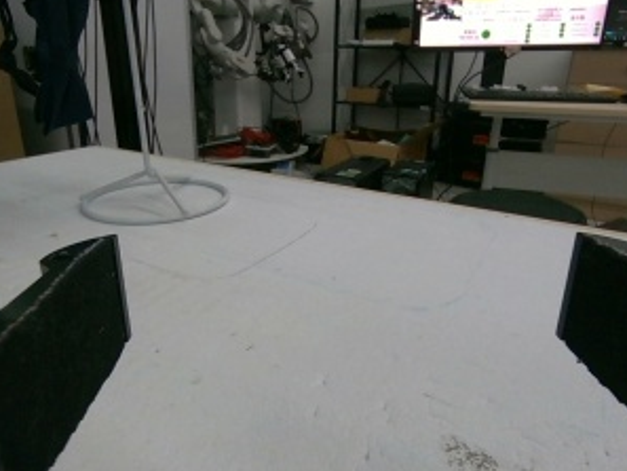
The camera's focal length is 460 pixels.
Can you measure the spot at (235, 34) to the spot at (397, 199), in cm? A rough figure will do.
Roughly 274 cm in a straight line.
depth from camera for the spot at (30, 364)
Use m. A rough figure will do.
Depth: 0.06 m.
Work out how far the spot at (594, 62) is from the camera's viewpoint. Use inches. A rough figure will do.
Its depth is about 82 in.
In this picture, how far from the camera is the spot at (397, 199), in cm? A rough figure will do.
Close to 45 cm.
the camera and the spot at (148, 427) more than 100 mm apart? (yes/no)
yes
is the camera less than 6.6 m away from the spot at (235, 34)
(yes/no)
yes
